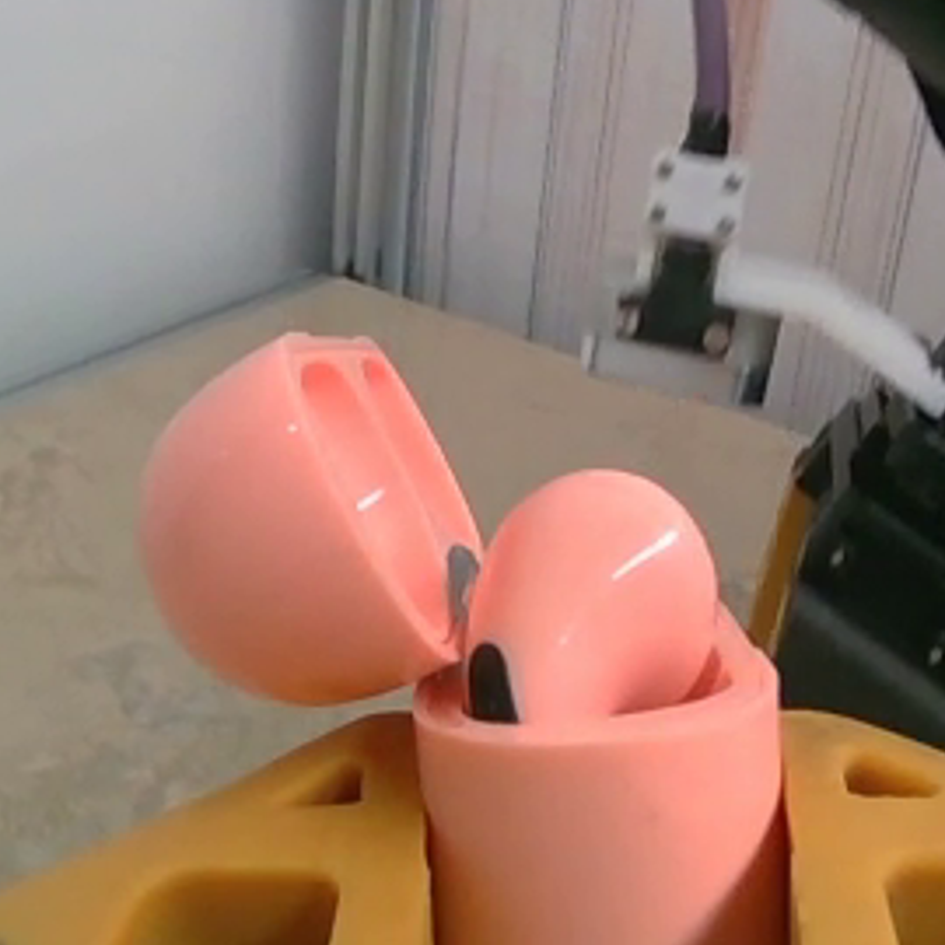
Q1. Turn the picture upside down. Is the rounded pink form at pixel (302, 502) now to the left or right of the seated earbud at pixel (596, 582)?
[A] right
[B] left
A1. A

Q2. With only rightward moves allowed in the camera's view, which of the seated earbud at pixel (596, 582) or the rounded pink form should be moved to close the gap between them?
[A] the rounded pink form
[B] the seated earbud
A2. A

